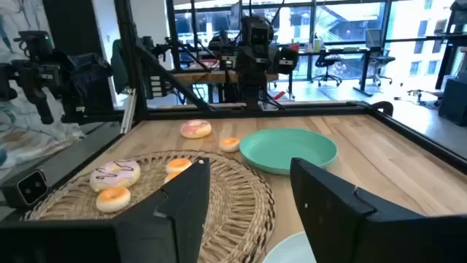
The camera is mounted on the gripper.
### Horizontally, relative to the orange donut near (112, 200), is the teal plate near (270, 147) left or right in the picture?
Right

### Keeping the teal plate near (270, 147) where it is, which way must the pink-frosted donut near (117, 174) be moved to reach it, right or left?
Right

### Compared with the orange donut near (112, 200), is the teal plate near (270, 147) down or up in the picture?
Up

### If we drive the gripper forward 0.11m, do the fingertips go past the point where they'd be even with the pink-frosted donut near (117, 174)? Reply YES or NO.
NO

### Does the teal plate near (270, 147) have to move farther from or closer to the camera to get to the orange donut near (112, 200)?
Closer

### In this image, which way should the gripper move vertically to get closer to the pink-frosted donut near (117, 174)? Answer up or down.
Down

